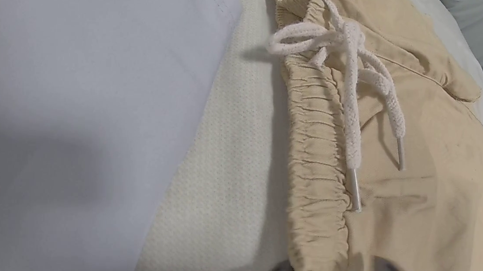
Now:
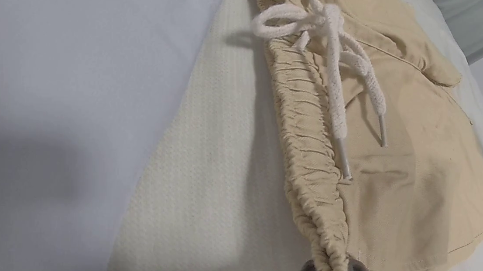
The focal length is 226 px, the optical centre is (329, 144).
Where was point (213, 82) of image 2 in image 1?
[230, 106]
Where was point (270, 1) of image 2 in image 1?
[290, 14]
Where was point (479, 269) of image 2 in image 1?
out of view
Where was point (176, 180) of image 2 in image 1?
[191, 218]
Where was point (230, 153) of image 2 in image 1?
[250, 187]
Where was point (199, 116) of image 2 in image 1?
[215, 145]
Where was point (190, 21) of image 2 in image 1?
[206, 38]
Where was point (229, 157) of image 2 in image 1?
[249, 191]
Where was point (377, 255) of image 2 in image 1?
out of view
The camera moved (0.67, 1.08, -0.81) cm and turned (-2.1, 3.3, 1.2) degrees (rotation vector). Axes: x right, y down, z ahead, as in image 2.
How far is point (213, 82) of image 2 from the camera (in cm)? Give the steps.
Same point in image 1: (230, 106)
Lens distortion: too large to triangulate
Depth ≈ 10.4 cm
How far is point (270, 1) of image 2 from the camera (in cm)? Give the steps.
Same point in image 1: (290, 14)
Lens distortion: too large to triangulate
Depth ≈ 13.6 cm
